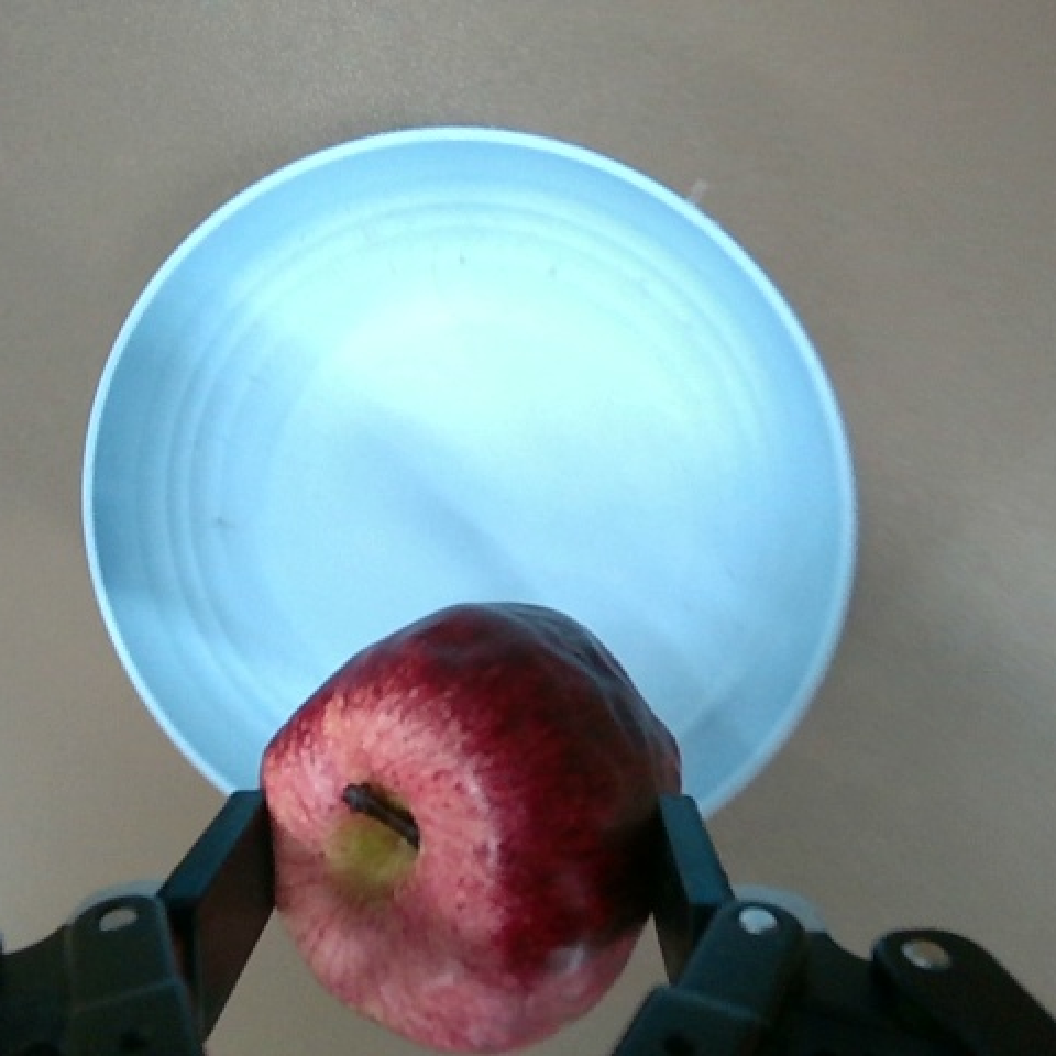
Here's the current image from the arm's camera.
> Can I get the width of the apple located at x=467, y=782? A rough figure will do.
7 centimetres
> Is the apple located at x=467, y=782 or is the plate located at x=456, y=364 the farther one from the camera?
the plate
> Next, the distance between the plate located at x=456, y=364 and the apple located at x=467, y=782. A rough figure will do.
13 centimetres
